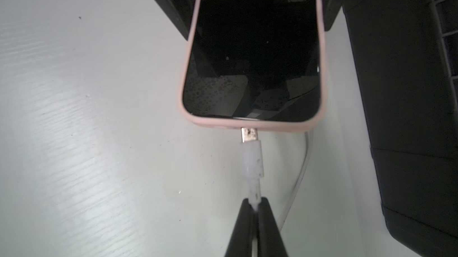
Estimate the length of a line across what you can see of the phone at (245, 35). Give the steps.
Actual size ≈ 6.8 cm
Opposite edges: (189, 35), (324, 35)
Apparent size = 324 − 189 = 135 px
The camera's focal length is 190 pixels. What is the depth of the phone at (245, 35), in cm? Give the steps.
Distance from the camera = focal length × actual size / apparent size = 190 × 6.8 / 135 = 9.6 cm
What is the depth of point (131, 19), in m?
0.170
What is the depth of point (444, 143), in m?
0.168
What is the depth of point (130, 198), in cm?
15.7
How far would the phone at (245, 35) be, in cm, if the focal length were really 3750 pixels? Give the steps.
Distance from the camera = focal length × actual size / apparent size = 3750 × 6.8 / 135 = 188.9 cm
